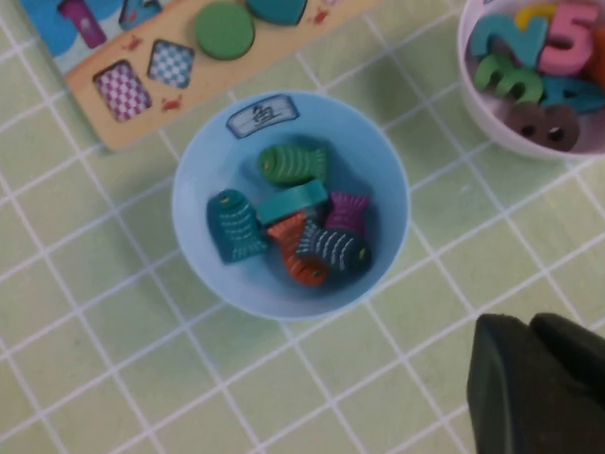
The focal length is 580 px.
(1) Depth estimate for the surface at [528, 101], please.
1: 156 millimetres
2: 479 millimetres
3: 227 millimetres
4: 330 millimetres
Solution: 4: 330 millimetres
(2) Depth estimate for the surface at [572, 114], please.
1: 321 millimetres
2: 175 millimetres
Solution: 1: 321 millimetres
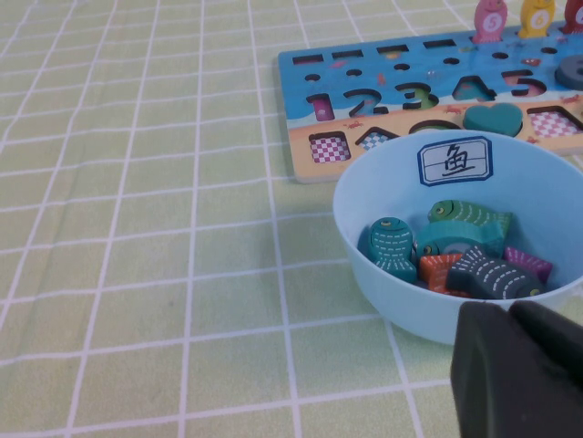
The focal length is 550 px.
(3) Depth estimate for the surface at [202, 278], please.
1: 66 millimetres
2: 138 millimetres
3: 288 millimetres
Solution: 3: 288 millimetres
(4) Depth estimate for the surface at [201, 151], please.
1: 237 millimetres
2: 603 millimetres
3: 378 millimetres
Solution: 3: 378 millimetres
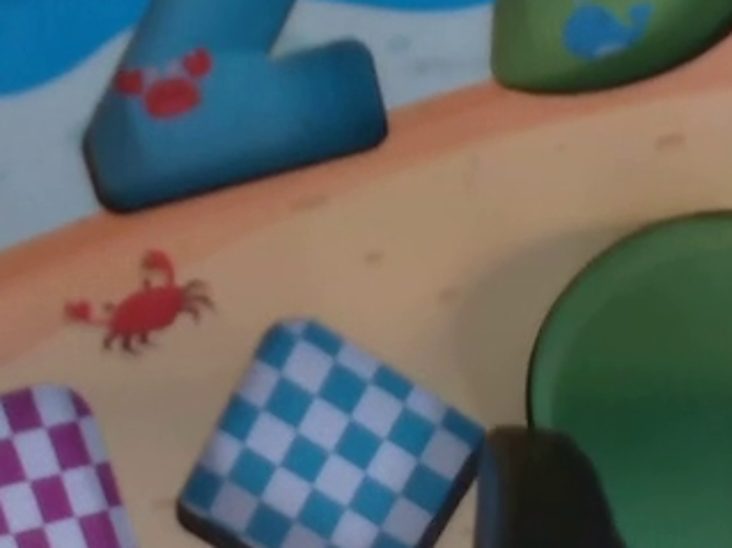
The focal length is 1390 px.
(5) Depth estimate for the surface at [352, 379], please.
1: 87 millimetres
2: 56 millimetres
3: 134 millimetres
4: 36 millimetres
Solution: 3: 134 millimetres
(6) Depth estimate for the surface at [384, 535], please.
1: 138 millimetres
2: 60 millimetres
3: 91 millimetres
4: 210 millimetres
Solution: 1: 138 millimetres
